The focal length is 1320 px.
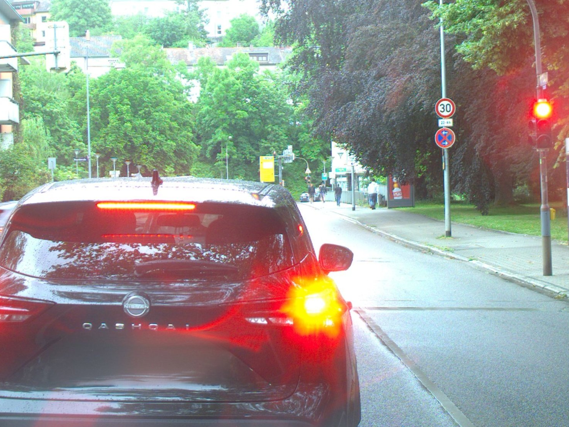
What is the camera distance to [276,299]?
5160mm

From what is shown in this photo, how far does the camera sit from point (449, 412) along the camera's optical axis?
942 centimetres

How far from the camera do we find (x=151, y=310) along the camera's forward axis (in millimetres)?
5108

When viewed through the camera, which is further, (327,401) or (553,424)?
(553,424)

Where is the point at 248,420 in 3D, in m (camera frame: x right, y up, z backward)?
(-0.14, -0.80, -5.14)

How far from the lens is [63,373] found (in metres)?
5.22

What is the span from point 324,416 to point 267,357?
0.33 m

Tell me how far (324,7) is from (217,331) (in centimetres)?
5803

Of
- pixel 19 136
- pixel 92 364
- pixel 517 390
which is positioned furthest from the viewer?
pixel 19 136

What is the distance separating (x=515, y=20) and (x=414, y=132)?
2608 cm

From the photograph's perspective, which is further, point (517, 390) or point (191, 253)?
point (517, 390)

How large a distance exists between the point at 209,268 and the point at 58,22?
3122cm

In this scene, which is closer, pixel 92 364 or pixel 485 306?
pixel 92 364

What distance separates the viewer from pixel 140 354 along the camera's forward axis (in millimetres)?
5138

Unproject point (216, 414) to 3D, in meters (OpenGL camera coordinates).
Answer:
(-0.27, -0.77, -5.10)

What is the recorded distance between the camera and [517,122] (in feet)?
172

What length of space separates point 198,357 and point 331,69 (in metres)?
54.3

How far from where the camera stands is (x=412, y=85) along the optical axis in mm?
50449

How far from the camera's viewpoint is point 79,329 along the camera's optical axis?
5012mm

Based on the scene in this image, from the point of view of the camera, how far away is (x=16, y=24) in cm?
6740

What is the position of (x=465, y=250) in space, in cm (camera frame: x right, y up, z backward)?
(449, -90, -3277)

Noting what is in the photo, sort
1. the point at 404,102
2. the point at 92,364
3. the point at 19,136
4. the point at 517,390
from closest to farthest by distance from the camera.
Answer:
the point at 92,364
the point at 517,390
the point at 404,102
the point at 19,136

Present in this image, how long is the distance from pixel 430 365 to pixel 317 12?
56.1 metres
